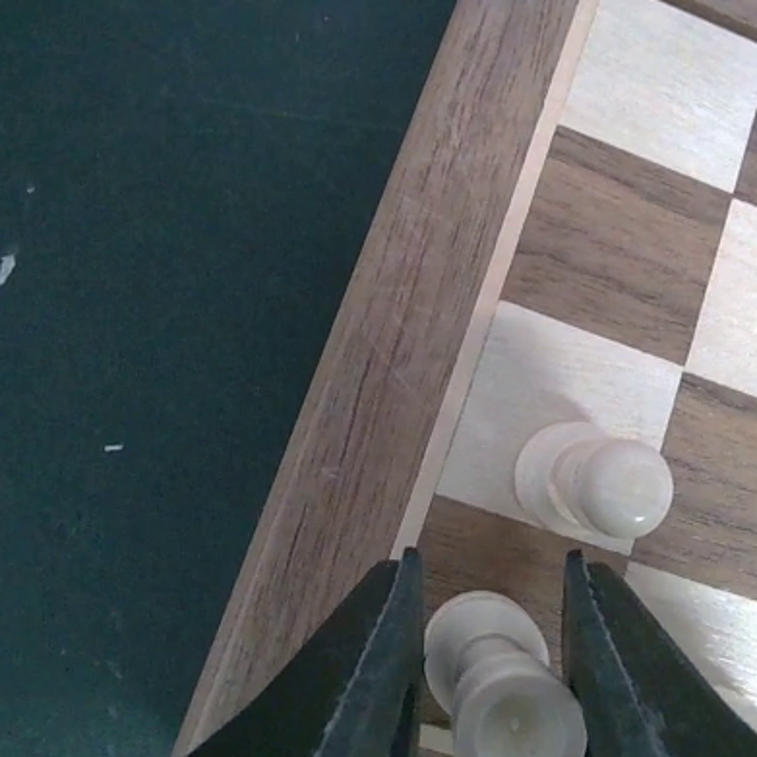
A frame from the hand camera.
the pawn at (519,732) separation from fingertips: 2cm
